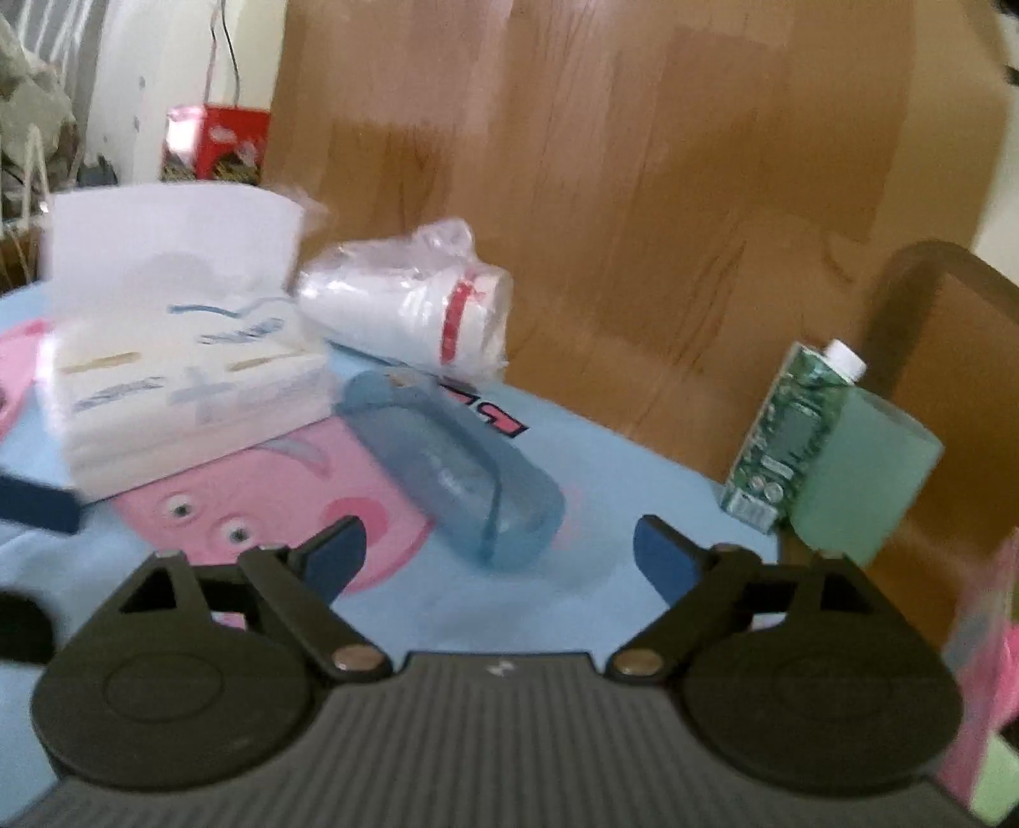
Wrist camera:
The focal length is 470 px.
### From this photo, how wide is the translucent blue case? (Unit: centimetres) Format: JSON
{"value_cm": 5.3}

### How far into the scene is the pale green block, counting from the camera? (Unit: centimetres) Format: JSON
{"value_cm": 23.0}

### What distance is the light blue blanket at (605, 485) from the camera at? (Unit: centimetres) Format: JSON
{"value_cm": 27.3}

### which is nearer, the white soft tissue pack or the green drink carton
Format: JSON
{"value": "white soft tissue pack"}

